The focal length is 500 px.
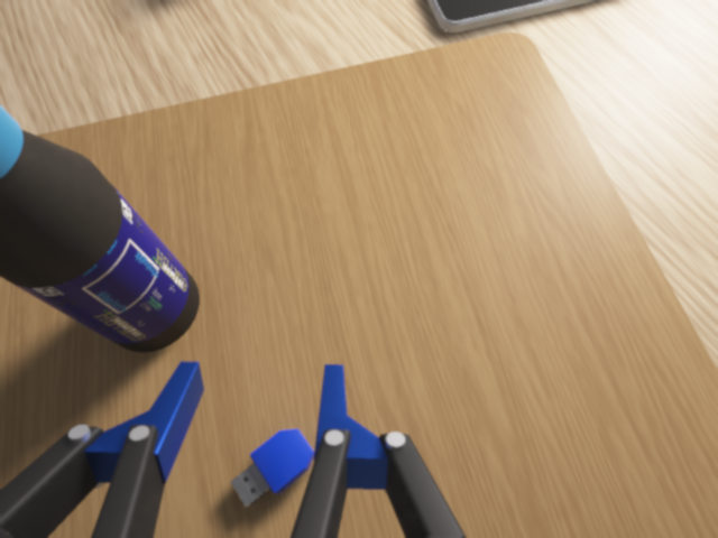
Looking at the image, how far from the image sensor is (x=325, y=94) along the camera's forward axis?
0.967ft

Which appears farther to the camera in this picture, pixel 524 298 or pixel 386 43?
pixel 386 43

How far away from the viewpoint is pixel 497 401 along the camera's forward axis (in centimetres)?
21.5

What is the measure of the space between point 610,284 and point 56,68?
350 mm

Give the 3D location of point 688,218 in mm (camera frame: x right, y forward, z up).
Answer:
(165, 249, 26)

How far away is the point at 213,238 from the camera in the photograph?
0.26m

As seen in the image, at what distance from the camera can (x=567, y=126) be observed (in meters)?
0.28

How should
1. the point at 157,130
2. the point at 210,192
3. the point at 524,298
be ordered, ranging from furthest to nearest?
the point at 157,130 > the point at 210,192 > the point at 524,298

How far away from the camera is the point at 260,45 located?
31.7 centimetres

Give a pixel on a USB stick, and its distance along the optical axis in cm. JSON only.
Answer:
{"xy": [274, 466], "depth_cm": 19.9}

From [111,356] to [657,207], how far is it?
0.910 feet

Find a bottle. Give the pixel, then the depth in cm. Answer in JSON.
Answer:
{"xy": [86, 246], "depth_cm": 15.8}

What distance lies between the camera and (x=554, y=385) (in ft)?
0.71

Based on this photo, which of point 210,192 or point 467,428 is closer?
point 467,428

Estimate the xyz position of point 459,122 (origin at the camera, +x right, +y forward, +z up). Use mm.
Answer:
(57, 281, 82)

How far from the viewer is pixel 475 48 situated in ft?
1.00

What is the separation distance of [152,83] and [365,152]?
0.14 m

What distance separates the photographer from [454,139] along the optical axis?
27.6 centimetres

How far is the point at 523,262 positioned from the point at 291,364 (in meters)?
0.12
